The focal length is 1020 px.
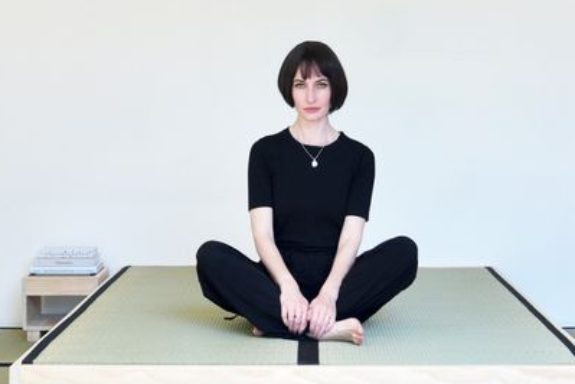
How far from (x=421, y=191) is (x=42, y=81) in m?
1.77

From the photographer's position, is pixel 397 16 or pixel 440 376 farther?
pixel 397 16

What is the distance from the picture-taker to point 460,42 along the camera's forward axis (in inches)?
179

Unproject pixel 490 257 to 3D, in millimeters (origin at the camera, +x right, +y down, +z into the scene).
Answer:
(928, 300, 4641)

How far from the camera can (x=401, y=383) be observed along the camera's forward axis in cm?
275

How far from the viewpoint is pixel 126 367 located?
2.80 metres

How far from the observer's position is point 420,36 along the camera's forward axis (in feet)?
14.9

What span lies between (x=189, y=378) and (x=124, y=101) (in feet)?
6.88

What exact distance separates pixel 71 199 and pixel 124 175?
264 mm

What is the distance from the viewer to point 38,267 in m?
4.45

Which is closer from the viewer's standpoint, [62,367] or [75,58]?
[62,367]

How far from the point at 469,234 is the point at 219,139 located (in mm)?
1210

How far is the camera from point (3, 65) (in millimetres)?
4628

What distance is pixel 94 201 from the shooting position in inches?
184

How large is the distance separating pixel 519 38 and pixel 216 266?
2132mm

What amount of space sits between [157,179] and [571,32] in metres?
1.98

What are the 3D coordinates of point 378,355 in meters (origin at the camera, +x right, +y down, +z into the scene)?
(0.25, 0.46, 2.87)

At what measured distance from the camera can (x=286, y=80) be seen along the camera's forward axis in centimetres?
322

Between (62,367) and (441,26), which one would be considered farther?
(441,26)

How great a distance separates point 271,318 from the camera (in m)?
3.07

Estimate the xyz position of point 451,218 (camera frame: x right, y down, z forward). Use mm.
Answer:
(746, 121, 4621)
